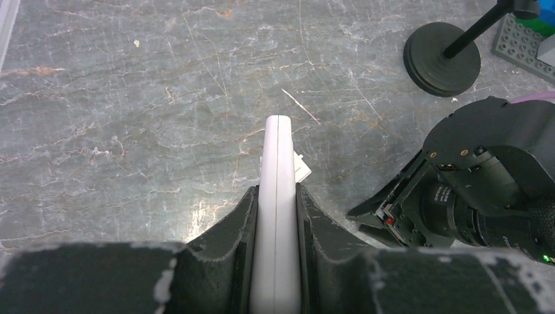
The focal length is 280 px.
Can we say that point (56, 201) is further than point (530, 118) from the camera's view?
Yes

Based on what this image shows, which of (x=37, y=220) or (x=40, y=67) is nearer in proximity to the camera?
(x=37, y=220)

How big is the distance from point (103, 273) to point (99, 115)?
0.38 meters

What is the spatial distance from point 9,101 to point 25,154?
0.230 feet

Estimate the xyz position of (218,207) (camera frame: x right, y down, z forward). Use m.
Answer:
(-0.076, 0.061, 0.342)

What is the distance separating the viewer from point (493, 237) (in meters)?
0.20

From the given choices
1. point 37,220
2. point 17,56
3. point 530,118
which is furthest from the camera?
point 17,56

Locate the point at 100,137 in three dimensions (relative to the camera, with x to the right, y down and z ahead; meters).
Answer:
(-0.220, -0.024, 0.340)

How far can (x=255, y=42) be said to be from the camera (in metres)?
0.39

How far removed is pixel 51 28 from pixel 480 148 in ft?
1.57

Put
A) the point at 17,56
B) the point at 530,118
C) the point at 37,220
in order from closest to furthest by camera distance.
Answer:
the point at 530,118 < the point at 37,220 < the point at 17,56

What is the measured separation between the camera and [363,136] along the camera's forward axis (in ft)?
1.25

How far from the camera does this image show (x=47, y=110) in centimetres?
33.8

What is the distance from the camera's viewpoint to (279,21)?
399 millimetres

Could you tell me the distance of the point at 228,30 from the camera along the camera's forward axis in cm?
38.6

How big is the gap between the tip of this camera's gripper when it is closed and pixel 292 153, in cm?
2.3

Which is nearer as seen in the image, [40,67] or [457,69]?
[40,67]

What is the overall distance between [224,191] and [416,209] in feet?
0.70

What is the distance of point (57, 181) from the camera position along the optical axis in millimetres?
325

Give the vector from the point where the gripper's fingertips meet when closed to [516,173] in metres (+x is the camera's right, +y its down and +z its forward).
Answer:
(0.130, -0.011, 0.002)

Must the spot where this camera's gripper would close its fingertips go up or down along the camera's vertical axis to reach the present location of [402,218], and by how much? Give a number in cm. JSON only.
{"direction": "down", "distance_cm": 3.7}

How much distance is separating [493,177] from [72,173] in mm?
404

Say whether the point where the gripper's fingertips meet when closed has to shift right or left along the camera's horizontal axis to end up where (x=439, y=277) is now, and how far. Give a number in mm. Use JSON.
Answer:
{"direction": "right", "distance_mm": 20}

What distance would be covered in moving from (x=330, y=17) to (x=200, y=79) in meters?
0.21

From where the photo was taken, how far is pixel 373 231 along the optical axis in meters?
0.33

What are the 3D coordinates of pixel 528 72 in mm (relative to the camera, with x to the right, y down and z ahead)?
(387, -133, 437)

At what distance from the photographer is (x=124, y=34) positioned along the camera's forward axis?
367mm
